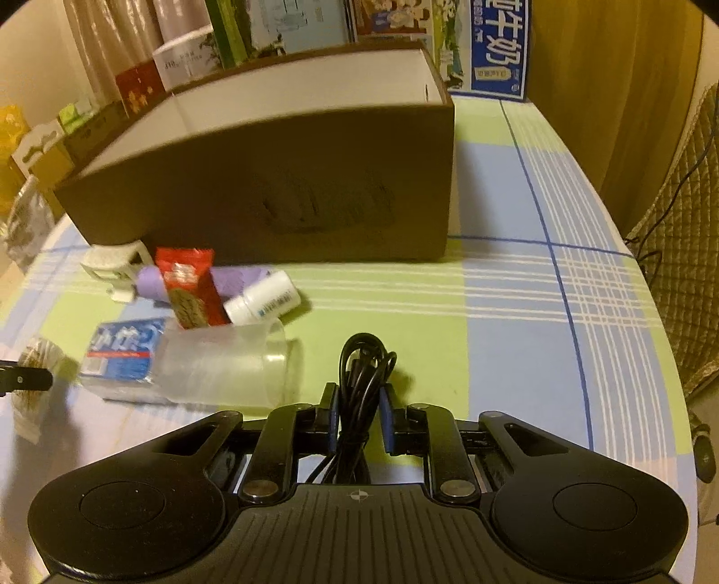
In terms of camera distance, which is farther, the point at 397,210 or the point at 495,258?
the point at 495,258

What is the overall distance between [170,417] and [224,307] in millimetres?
82

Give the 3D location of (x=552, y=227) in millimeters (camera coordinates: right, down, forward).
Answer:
(167, -71, 249)

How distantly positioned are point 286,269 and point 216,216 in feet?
0.224

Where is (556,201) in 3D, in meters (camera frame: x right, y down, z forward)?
(0.188, -0.104, 0.269)

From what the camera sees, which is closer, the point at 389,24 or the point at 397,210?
the point at 397,210

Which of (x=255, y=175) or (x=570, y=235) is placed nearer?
(x=255, y=175)

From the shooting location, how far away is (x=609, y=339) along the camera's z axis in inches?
7.14

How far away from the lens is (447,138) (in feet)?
0.524

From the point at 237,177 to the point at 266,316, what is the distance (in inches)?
3.62

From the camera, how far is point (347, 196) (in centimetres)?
19.9

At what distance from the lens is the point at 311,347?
209 mm

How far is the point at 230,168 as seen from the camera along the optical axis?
18.6 centimetres

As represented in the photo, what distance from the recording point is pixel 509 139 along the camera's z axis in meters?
0.346

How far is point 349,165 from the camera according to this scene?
0.182 meters

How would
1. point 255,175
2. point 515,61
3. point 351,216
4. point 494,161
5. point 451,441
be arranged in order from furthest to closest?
1. point 515,61
2. point 494,161
3. point 351,216
4. point 255,175
5. point 451,441

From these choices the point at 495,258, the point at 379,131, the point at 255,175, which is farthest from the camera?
the point at 495,258

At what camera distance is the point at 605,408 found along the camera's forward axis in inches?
6.10

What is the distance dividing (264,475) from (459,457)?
4.2cm

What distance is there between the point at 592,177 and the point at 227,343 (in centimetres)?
80.7

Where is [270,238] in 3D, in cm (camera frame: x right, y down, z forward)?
(-6.4, -5.2, 23.5)

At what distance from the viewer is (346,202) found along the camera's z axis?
0.204m

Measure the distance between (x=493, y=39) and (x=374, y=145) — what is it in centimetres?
41.2
